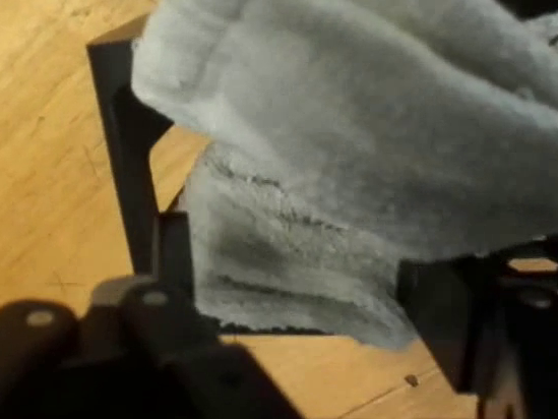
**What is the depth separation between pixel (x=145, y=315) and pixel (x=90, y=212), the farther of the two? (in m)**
0.221 metres

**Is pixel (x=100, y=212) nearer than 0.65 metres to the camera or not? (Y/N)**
Y

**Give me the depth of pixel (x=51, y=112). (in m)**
0.318 metres

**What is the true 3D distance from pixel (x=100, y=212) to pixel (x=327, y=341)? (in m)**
0.117 metres

